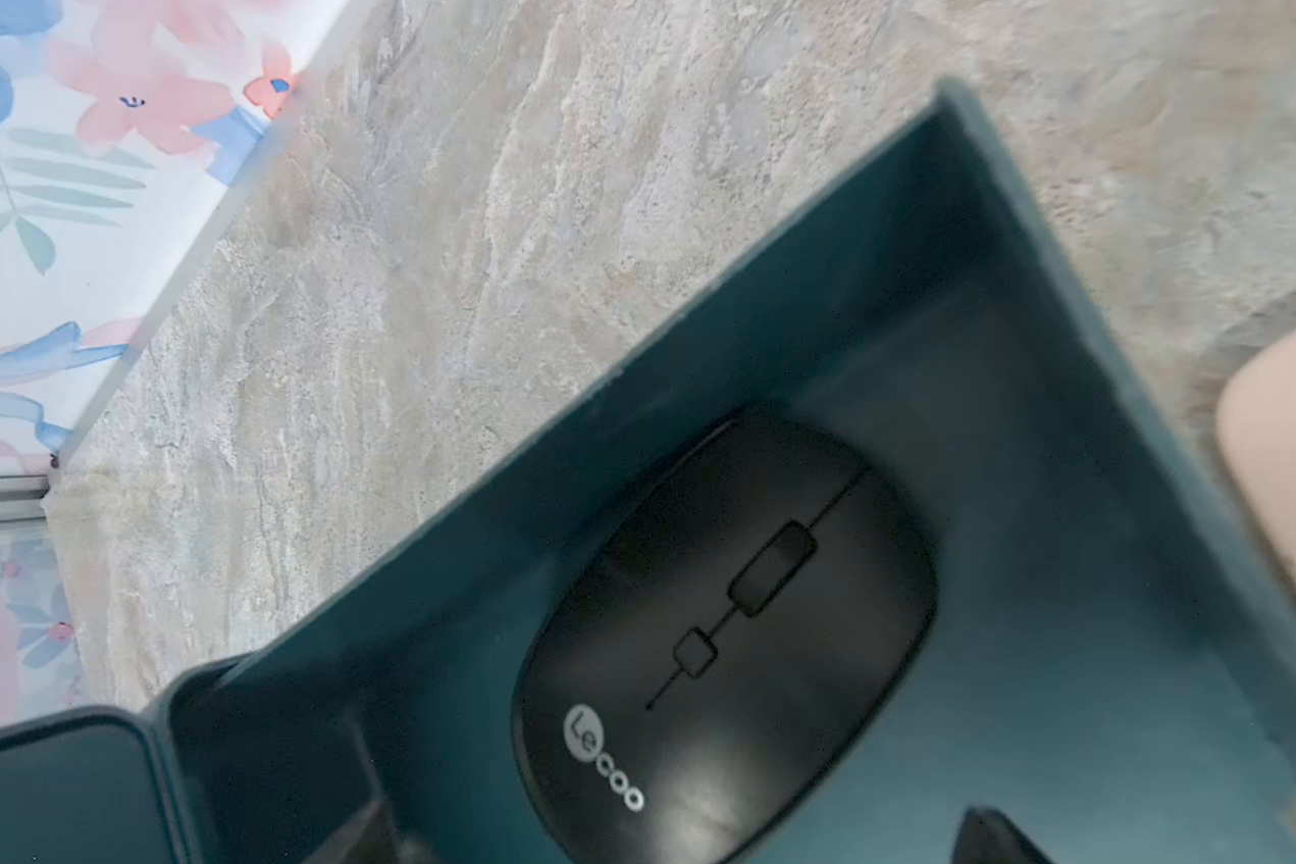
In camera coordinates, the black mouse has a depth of 12.9 centimetres.
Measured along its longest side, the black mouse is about 9.2 centimetres.
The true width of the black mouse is 5.9 centimetres.
